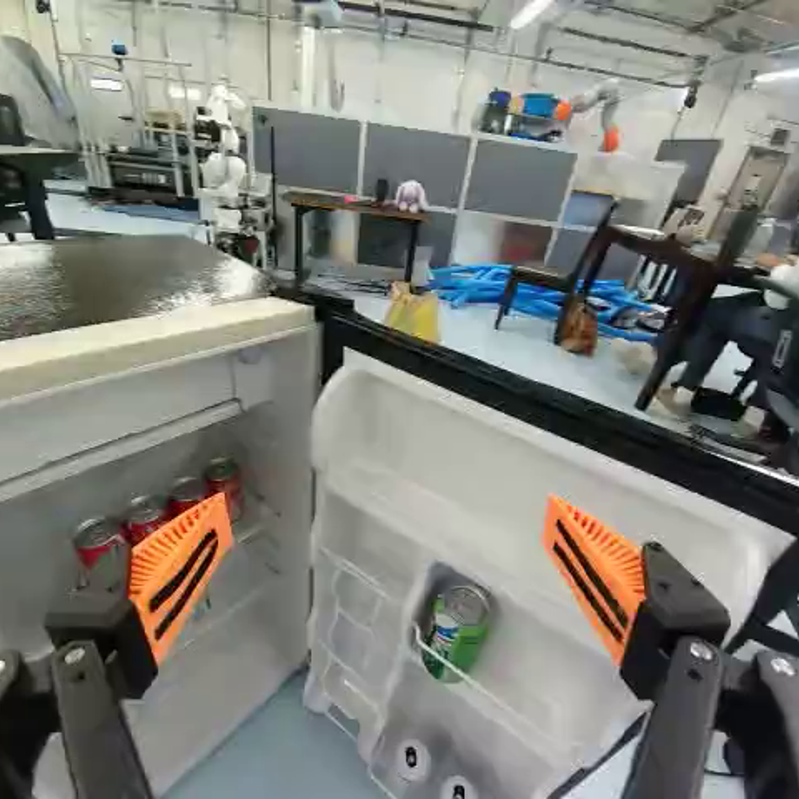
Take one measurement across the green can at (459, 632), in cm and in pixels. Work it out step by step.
Actual size ≈ 6.1 cm
Edges: (429, 628), (485, 637)
Size in pixels = √((485 − 429)² + (637 − 628)²) = 57 px
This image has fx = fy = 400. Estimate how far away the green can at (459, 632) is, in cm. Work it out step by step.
Depth = focal length × actual size / size in pixels = 400 × 6.1 / 57 = 42.8 cm
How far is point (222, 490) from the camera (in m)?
0.62
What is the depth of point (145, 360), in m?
0.33
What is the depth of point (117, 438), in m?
0.44
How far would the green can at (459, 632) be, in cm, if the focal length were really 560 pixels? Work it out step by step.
Depth = focal length × actual size / size in pixels = 560 × 6.1 / 57 = 59.9 cm
